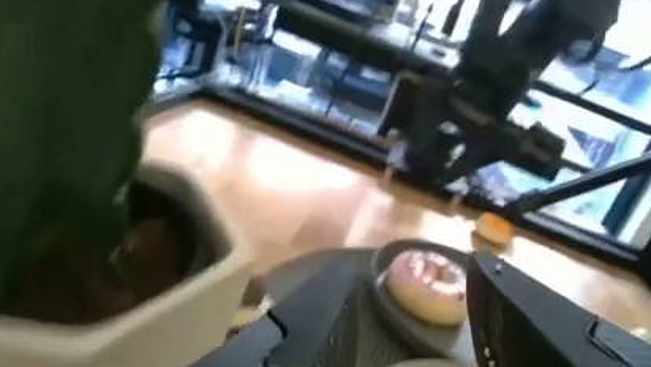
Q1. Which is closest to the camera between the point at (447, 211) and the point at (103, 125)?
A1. the point at (103, 125)

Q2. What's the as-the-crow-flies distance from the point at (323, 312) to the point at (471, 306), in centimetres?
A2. 3.7 cm

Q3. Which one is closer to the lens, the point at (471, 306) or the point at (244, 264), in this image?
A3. the point at (471, 306)

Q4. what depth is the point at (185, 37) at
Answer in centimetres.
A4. 153.6 cm

